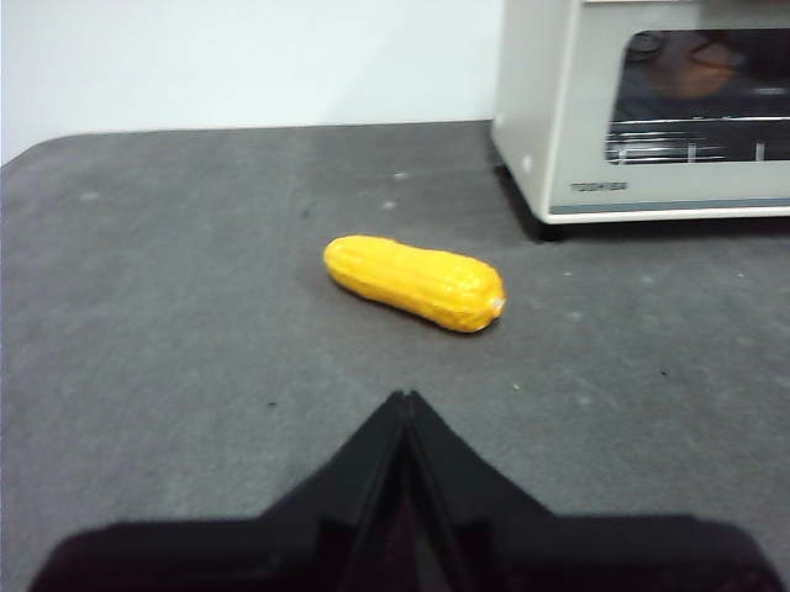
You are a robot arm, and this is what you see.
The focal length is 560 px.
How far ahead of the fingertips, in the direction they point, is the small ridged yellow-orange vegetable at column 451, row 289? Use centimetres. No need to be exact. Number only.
21
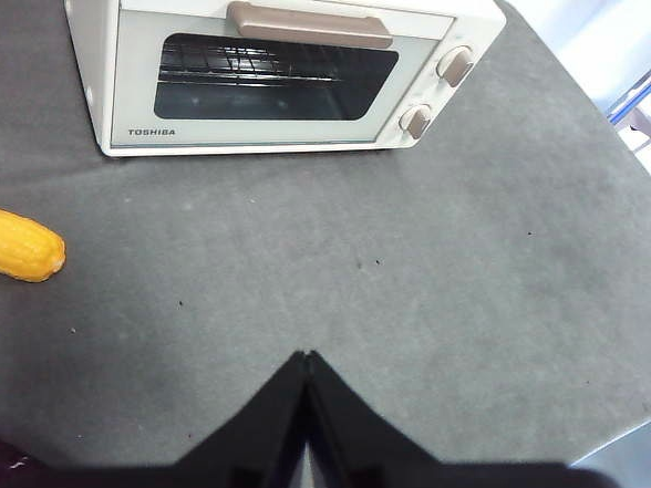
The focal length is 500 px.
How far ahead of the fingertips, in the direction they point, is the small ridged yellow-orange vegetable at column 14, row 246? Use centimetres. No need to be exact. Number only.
25
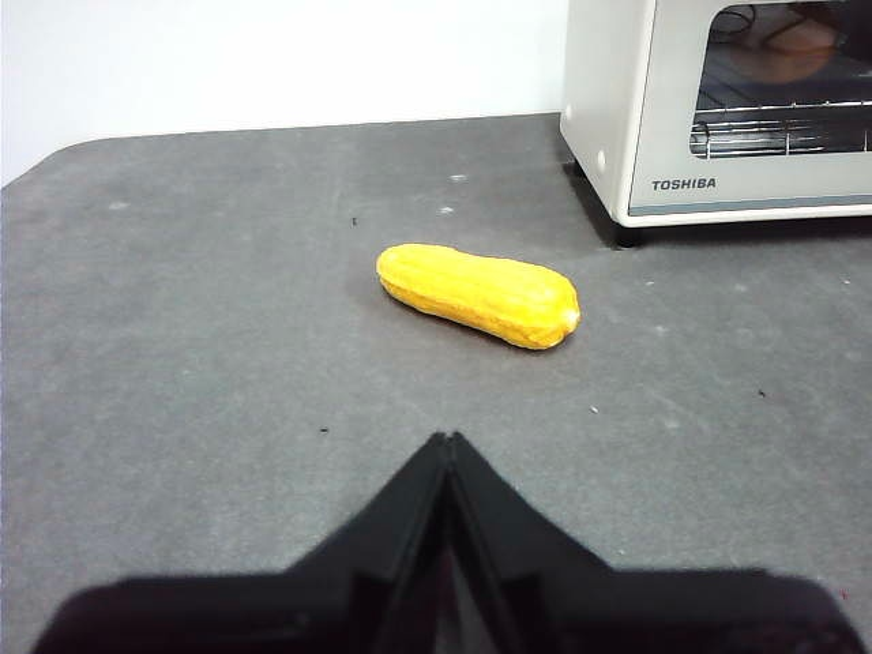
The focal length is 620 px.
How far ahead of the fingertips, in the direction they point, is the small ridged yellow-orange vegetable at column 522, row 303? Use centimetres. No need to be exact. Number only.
21
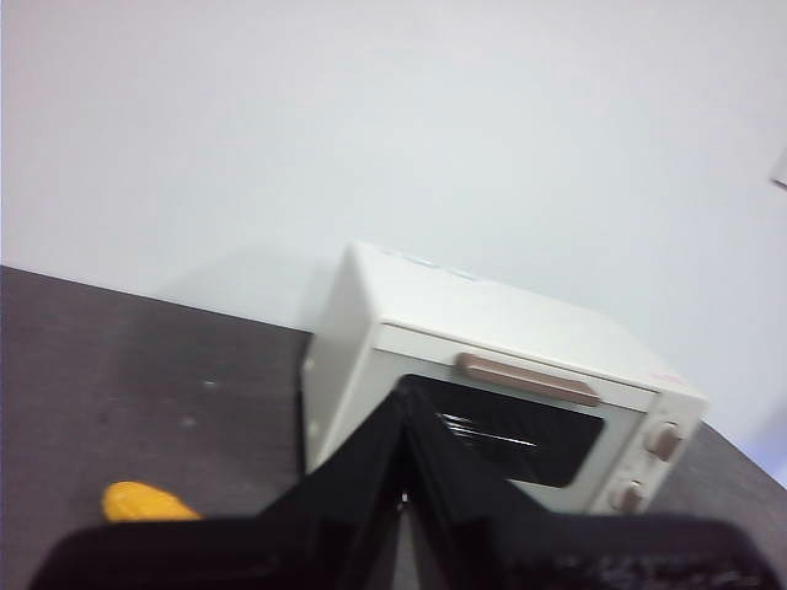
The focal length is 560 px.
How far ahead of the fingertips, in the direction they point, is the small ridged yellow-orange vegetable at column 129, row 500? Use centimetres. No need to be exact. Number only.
23
